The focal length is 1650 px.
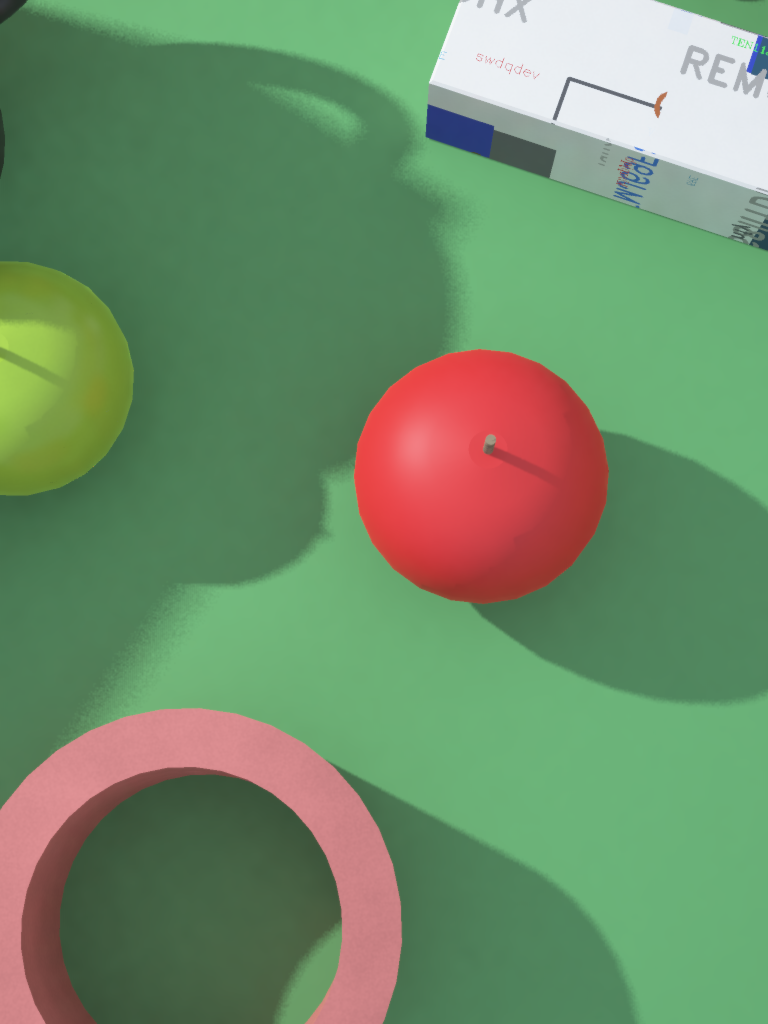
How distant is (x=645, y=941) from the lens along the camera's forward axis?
17.20 inches

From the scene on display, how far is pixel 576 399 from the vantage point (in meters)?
0.418

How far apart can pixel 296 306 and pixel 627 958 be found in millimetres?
201

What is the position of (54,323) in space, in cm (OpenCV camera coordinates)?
(-8.3, -4.7, 41.4)

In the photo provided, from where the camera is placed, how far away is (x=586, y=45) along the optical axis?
1.466 feet

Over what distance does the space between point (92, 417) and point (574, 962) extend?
0.190 meters

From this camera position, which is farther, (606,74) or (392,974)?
(606,74)

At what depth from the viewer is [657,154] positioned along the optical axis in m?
0.441

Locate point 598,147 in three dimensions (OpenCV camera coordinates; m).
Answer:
(0.058, -0.099, 0.447)

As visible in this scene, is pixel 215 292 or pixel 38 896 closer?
pixel 38 896

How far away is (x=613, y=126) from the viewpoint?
1.451 feet

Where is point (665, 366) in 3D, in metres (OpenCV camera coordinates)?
(0.080, -0.041, 0.467)

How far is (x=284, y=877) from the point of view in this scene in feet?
1.443

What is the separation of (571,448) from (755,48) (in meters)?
0.129

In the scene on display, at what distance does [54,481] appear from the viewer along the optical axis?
16.86 inches

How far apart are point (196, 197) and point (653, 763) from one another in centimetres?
20.5

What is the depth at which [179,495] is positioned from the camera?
0.460 metres

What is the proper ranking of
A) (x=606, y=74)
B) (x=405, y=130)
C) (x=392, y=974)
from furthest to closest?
(x=405, y=130) > (x=606, y=74) > (x=392, y=974)

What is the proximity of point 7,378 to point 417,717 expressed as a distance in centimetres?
14.1

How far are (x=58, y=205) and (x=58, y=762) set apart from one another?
0.169m

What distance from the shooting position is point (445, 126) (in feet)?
1.536

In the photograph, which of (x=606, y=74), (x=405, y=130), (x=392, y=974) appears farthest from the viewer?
(x=405, y=130)
